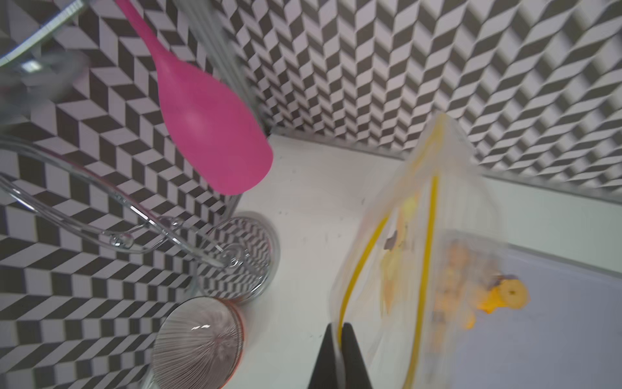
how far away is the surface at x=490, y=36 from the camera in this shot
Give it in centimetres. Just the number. 25.5
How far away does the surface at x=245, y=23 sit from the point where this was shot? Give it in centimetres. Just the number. 33.6
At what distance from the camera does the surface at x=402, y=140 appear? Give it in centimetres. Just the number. 43.3
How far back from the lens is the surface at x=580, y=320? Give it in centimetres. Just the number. 31.5
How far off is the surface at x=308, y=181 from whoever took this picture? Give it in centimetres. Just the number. 45.2
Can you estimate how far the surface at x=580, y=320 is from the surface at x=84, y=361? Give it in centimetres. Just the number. 71.5
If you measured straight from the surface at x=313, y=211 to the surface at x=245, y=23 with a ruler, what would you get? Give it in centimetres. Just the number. 30.7
